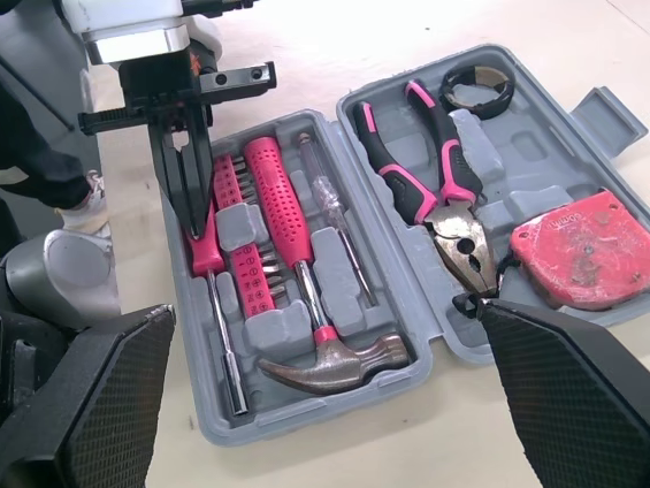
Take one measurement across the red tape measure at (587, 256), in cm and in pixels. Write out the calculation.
Real size ≈ 5.7 cm
Edge pixels: (565, 205), (609, 308)
Size in pixels = √((609 − 565)² + (308 − 205)²) = 112 px
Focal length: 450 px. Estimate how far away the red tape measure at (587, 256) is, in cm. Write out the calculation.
Distance from the camera = focal length × real size / size in pixels = 450 × 5.7 / 112 = 22.9 cm
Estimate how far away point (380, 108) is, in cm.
30.2
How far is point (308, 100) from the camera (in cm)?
33.5
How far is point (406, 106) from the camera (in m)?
0.299
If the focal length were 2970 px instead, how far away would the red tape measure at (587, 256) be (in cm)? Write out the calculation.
Distance from the camera = focal length × real size / size in pixels = 2970 × 5.7 / 112 = 151.2 cm
